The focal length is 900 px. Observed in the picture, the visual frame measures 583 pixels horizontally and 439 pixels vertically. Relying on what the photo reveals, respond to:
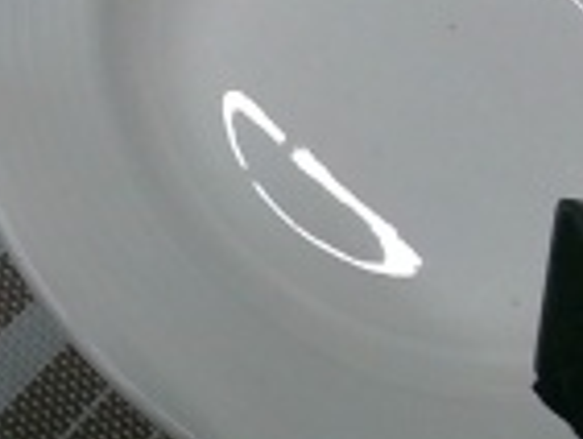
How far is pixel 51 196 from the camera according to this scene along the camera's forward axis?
0.500 ft

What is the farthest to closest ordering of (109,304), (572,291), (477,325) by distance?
(477,325) > (109,304) > (572,291)

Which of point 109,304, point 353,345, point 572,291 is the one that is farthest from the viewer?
point 353,345

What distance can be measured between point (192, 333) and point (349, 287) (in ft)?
0.151

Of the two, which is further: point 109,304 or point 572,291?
point 109,304

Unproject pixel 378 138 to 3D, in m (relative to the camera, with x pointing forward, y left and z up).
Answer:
(0.206, -0.019, 0.018)

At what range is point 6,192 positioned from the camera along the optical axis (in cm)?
14.8

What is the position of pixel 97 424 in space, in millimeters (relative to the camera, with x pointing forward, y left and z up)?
(172, 38, -40)

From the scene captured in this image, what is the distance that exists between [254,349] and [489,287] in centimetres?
6.4

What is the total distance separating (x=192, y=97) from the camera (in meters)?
0.194

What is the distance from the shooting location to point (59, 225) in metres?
0.150

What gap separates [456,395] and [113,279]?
6.6cm

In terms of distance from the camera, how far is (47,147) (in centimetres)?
15.6

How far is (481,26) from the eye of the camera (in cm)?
22.6

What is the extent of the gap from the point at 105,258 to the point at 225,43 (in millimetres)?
71

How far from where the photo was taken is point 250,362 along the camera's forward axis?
0.154m

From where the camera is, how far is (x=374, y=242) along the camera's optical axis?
196 millimetres

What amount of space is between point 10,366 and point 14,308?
0.012 metres

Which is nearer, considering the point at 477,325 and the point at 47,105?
the point at 47,105

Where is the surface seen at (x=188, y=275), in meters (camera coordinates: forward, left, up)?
(0.159, 0.019, -0.010)

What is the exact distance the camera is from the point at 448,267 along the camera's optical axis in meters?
0.199

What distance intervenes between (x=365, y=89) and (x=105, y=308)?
3.59 inches
